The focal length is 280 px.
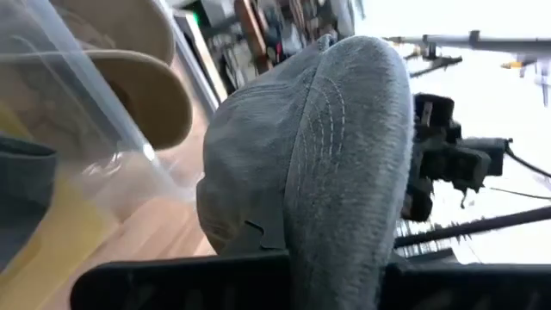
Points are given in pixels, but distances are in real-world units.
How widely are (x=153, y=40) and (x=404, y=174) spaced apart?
37.0cm

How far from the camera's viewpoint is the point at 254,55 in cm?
176.9

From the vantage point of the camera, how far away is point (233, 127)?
13.7 centimetres

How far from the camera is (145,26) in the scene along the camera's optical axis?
343mm

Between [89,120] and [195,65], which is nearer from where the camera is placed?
[89,120]

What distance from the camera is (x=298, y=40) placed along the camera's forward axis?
7.658 ft

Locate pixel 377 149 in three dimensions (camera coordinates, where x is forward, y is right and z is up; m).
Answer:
(0.069, 0.025, 0.002)

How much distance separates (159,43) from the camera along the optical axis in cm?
35.1

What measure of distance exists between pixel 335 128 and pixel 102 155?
24.9 centimetres

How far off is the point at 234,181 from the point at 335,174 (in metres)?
0.063

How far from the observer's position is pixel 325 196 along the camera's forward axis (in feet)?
0.236

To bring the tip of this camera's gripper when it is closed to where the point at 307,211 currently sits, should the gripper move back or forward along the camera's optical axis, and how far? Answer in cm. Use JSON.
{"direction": "back", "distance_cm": 3.5}

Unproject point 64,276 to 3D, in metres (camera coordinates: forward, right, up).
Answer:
(0.287, -0.222, -0.124)

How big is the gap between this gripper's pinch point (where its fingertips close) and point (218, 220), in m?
0.047

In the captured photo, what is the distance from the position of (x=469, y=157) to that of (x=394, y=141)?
1.313 feet

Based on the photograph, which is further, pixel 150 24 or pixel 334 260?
pixel 150 24

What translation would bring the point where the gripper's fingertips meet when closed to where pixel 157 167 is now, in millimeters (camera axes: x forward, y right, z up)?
(141, -118, 10)

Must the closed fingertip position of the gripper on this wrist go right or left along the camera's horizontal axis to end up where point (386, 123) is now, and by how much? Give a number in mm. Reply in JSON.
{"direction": "right", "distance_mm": 18}

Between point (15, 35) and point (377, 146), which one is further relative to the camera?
point (15, 35)

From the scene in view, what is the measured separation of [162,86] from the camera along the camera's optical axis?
27.5cm

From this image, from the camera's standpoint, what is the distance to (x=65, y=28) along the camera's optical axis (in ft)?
0.637

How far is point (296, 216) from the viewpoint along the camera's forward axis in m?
0.078

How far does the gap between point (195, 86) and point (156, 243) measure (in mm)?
405

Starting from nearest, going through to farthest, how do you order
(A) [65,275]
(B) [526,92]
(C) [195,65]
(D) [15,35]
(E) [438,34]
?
(D) [15,35], (A) [65,275], (C) [195,65], (B) [526,92], (E) [438,34]

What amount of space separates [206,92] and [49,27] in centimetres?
51.6

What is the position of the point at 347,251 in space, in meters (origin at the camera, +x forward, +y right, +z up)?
(0.061, 0.015, -0.021)

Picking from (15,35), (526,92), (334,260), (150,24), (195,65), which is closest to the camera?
(334,260)
